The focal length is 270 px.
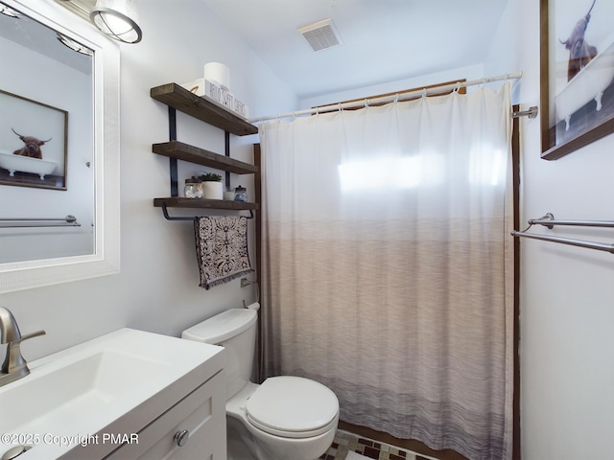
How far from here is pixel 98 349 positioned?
3.01ft

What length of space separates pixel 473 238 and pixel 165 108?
5.48 ft

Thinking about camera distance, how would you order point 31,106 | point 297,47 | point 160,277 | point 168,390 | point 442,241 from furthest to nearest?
1. point 297,47
2. point 442,241
3. point 160,277
4. point 31,106
5. point 168,390

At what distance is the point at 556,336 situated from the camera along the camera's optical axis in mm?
972

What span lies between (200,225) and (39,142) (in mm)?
614

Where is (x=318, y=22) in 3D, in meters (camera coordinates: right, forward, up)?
(0.07, 1.58, 1.22)

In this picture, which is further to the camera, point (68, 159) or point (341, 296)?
point (341, 296)

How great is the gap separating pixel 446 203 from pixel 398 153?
1.27ft

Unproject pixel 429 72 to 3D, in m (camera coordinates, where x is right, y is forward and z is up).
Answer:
(0.95, 2.09, 1.23)

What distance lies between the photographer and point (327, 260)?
1723 millimetres

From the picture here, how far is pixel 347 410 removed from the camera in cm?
170

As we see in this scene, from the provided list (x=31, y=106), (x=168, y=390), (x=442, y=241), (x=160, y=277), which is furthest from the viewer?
(x=442, y=241)

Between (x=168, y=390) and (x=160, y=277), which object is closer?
(x=168, y=390)

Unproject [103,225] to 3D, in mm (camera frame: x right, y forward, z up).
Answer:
(-781, 1028, 17)

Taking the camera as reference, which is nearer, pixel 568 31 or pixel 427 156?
pixel 568 31

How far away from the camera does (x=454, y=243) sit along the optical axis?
4.76 ft

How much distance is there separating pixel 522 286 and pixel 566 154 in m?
0.73

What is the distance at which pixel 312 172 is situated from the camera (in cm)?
175

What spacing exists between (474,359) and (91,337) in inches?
69.2

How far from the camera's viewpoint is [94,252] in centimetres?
101

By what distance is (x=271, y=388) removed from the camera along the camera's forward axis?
140 cm

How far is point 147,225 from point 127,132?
39 centimetres

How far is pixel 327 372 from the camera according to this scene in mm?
1747
